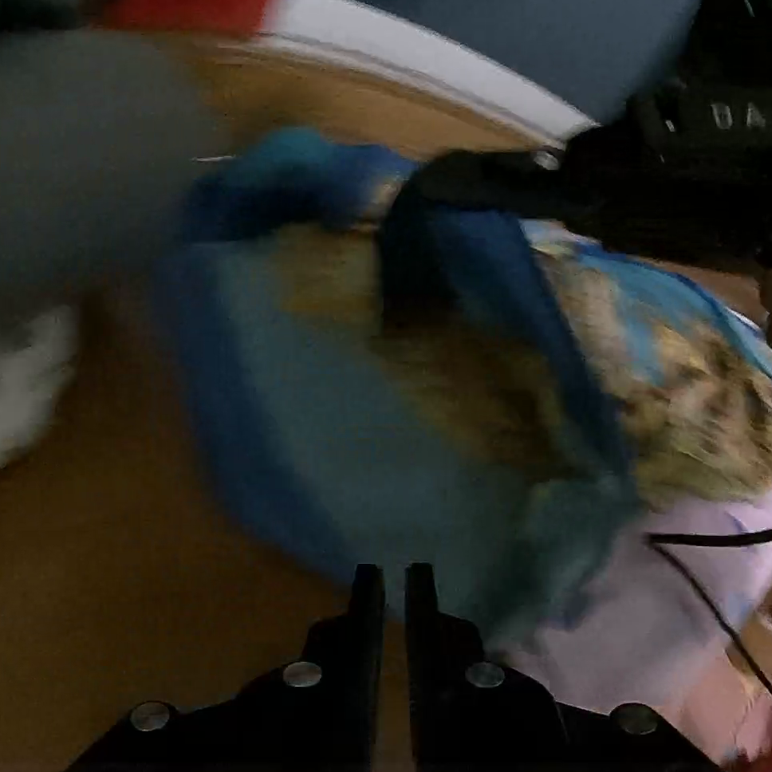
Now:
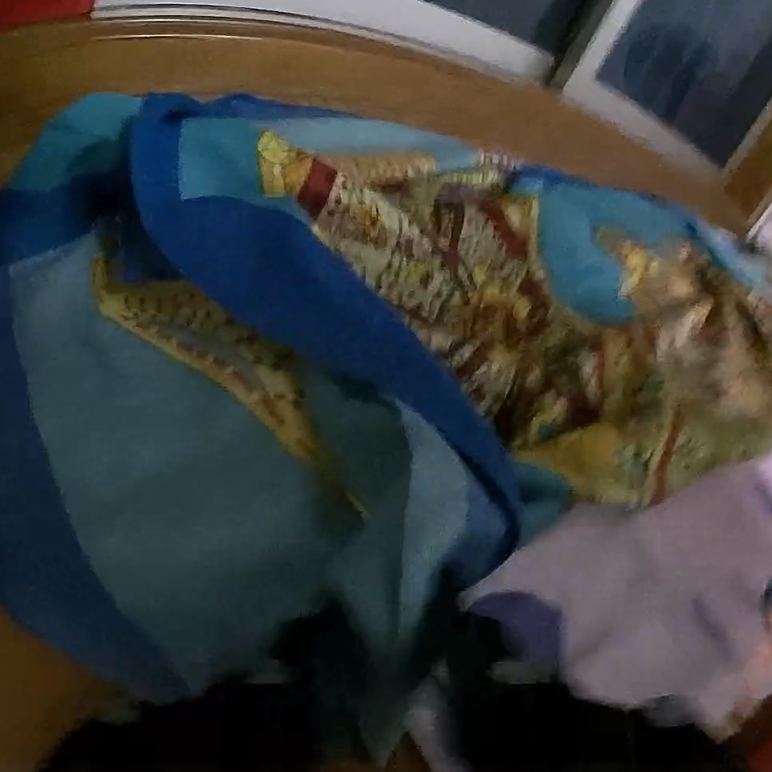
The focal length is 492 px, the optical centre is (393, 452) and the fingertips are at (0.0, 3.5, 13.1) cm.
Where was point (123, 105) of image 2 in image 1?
[321, 141]
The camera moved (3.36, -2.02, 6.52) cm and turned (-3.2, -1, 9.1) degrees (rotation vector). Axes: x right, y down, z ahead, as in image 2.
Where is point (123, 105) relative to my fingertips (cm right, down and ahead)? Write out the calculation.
Match in image 1: (321, 141)
Lens distortion: too large to triangulate
Depth ≈ 14.9 cm
Right of the camera ≈ -11.7 cm
Down from the camera ≈ -15.0 cm
From the fingertips = (right, down, depth) - fingertips = (-11.7, -15.0, 14.9) - (0.0, 3.5, 13.1) = (-11.7, -18.5, 1.8) cm
Between the fingers? no
